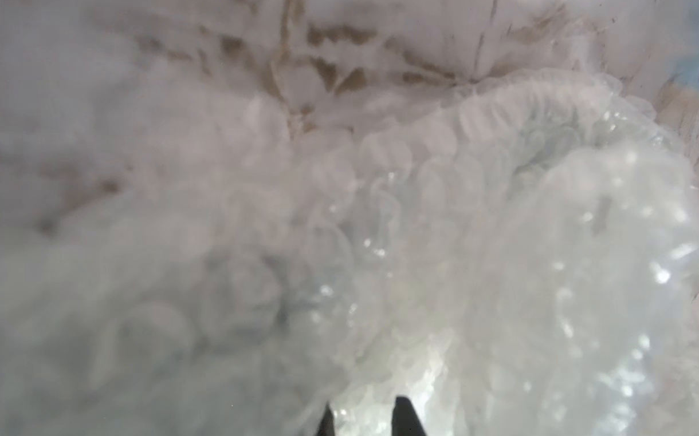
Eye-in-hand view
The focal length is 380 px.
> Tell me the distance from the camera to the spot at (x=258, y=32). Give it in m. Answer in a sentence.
The scene depth at the spot at (x=258, y=32) is 0.063 meters.
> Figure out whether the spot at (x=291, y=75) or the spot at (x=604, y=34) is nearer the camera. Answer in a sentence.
Of the spot at (x=604, y=34) and the spot at (x=291, y=75), nearest the camera position is the spot at (x=291, y=75).
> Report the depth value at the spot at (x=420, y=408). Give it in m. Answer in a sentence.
Seen from the camera, the spot at (x=420, y=408) lies at a depth of 0.117 meters.
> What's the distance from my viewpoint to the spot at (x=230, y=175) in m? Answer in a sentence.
The estimated depth of the spot at (x=230, y=175) from the camera is 0.070 meters.
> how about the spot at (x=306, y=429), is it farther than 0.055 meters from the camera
Yes
